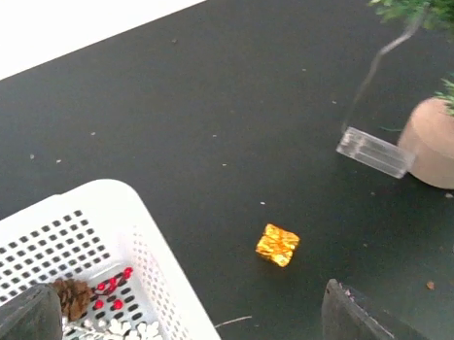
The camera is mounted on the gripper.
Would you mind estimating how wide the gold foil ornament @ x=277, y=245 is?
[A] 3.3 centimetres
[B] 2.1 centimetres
A

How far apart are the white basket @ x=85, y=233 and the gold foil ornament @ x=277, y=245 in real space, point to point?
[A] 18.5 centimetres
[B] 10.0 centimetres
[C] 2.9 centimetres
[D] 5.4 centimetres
A

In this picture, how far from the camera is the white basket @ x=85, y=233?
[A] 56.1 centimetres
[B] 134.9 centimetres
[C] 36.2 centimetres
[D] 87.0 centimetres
C

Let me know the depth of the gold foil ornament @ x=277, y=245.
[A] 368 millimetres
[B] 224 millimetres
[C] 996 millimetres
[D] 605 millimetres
A

